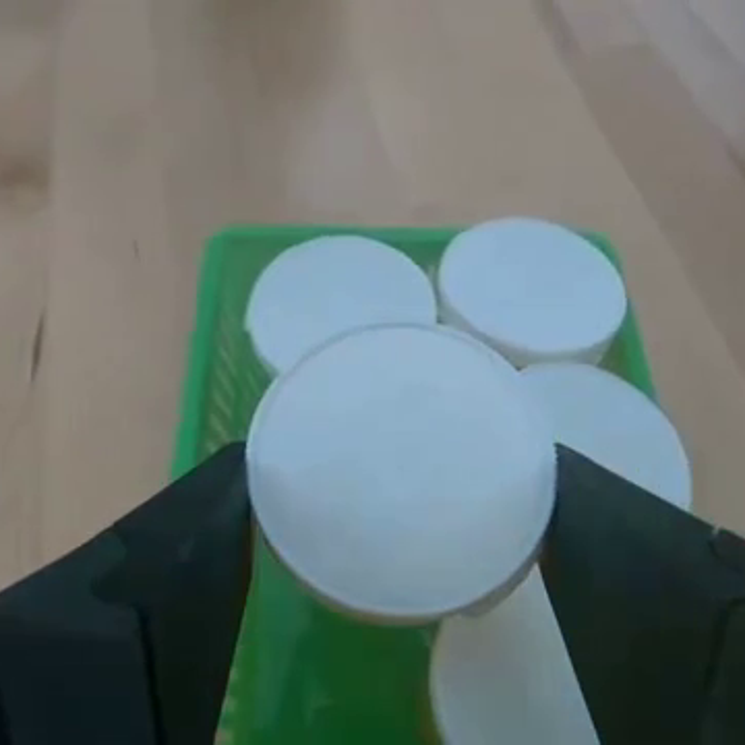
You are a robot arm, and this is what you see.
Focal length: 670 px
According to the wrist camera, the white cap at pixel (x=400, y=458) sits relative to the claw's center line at 1 centimetre up.
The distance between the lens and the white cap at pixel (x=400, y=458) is 10 centimetres.
